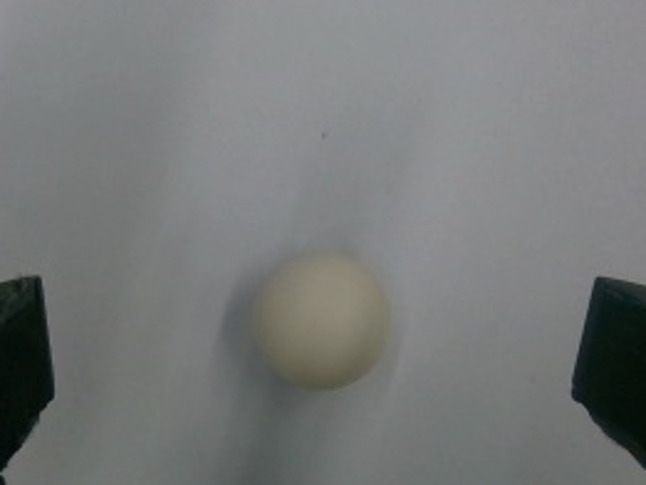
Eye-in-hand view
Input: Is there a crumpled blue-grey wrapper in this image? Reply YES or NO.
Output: NO
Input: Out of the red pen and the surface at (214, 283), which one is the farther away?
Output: no red pen in this image
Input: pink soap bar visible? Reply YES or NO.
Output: NO
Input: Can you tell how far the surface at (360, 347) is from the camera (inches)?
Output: 5.6
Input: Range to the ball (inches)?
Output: 5.5
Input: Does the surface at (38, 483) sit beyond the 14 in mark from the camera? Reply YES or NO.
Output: NO
